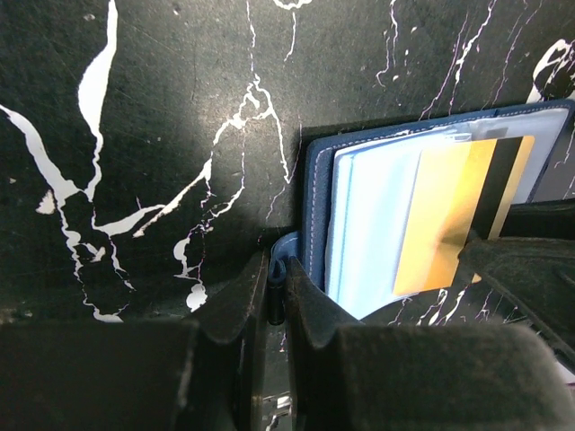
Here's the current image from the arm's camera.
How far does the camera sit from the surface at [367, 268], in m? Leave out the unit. 0.162
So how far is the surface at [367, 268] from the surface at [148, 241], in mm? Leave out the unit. 96
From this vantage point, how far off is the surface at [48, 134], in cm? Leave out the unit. 9.3
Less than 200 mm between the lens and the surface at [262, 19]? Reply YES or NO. YES
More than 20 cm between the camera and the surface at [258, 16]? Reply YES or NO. NO
